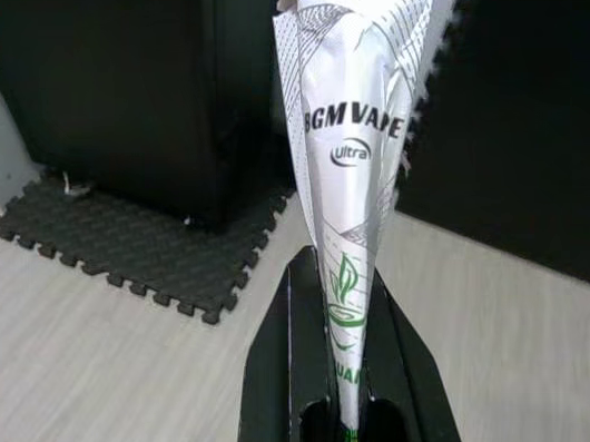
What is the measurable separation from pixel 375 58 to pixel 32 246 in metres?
1.051

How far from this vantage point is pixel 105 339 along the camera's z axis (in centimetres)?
84.9

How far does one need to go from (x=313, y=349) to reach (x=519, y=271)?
1040mm

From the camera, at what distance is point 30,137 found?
3.118 ft

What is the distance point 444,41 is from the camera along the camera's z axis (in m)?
0.843

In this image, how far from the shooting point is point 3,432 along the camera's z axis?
2.460 ft

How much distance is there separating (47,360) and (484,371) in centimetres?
79.7

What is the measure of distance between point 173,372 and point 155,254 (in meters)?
0.248

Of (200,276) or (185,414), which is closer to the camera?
(185,414)

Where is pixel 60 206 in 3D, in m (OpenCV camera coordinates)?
(-0.520, -0.032, 1.007)

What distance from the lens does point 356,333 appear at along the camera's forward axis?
0.236 ft

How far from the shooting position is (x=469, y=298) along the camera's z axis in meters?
0.946

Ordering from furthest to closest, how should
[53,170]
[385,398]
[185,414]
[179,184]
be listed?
[53,170], [179,184], [185,414], [385,398]

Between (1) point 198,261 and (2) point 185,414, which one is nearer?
(2) point 185,414

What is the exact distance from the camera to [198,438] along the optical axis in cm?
75.9

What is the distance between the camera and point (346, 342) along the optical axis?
72mm

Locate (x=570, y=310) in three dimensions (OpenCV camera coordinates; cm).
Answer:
(56.0, 18.1, 94.2)

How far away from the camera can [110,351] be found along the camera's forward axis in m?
0.837

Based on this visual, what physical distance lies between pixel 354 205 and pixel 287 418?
0.102 ft

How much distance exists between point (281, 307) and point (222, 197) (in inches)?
33.05

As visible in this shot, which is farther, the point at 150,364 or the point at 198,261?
the point at 198,261

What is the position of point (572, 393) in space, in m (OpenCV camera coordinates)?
(0.507, 0.315, 0.853)

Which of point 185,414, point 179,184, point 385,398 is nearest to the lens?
point 385,398
